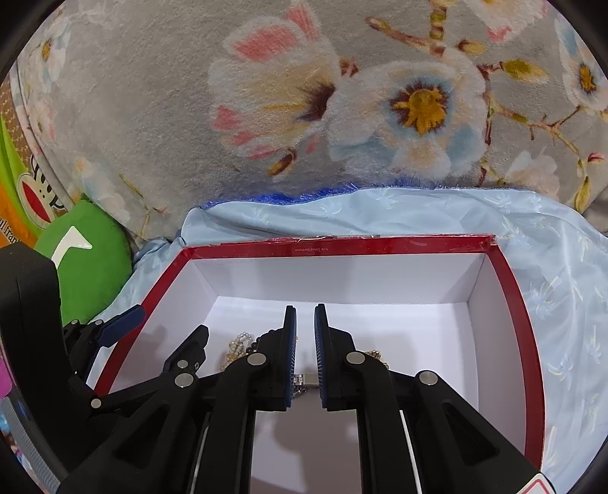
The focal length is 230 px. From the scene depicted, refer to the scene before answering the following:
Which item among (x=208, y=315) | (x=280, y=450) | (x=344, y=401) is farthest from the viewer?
(x=208, y=315)

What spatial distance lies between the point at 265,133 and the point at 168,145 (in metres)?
0.154

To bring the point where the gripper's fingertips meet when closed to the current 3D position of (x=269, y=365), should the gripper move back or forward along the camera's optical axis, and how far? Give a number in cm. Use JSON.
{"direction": "back", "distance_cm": 5.3}

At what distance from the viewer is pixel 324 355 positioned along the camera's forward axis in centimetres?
8.2

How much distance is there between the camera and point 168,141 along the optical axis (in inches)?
10.88

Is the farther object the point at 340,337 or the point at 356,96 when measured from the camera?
the point at 356,96

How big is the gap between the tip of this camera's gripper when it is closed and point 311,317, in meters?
0.122

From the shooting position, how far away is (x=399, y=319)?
0.217 m

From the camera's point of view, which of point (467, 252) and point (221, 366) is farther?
point (221, 366)

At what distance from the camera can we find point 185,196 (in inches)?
14.30

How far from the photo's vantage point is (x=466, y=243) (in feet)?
0.524

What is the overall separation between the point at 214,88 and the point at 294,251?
0.714 feet

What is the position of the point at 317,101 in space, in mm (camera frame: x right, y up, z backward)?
(14, 174, -226)

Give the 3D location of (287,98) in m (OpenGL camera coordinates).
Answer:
(-0.020, 0.179, -0.225)

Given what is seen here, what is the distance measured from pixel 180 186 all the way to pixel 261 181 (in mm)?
145

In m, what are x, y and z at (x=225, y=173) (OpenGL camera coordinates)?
(-0.121, 0.124, -0.328)

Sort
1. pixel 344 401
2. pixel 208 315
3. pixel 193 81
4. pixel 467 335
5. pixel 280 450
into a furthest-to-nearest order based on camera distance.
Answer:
pixel 208 315 > pixel 193 81 > pixel 467 335 > pixel 280 450 > pixel 344 401

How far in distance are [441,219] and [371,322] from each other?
0.465 ft

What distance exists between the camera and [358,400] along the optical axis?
0.205ft

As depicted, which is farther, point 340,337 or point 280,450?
point 280,450

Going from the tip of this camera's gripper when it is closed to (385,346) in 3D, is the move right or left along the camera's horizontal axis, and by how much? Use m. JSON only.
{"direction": "right", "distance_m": 0.074}

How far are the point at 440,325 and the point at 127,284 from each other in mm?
530

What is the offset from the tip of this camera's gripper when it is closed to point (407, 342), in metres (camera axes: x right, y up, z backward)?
(0.095, -0.045, -0.067)

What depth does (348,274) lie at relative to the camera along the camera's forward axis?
0.708 ft

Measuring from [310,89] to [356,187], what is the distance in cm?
15.4

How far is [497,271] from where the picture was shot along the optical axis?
0.138 m

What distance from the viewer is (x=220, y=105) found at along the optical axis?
23.4 centimetres
